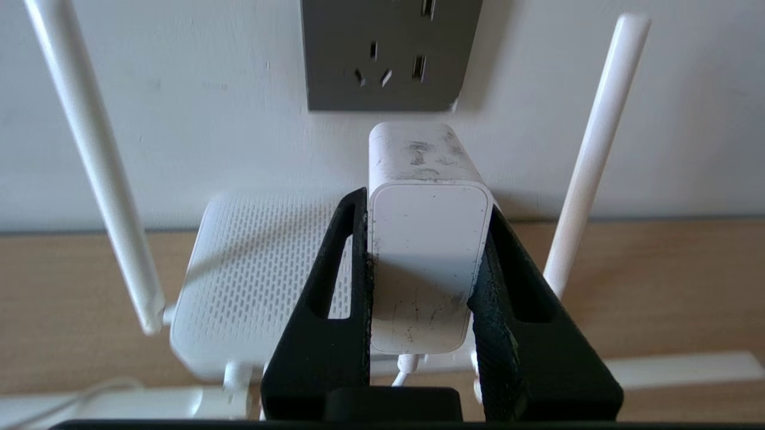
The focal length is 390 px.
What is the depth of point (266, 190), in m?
0.265
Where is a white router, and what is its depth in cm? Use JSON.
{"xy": [257, 281], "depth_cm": 22.4}
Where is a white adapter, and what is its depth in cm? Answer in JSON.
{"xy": [427, 251], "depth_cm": 9.5}
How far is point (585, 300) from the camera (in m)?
0.259
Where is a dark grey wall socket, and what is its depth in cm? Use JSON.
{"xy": [389, 56], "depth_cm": 20.8}
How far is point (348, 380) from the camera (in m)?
0.068
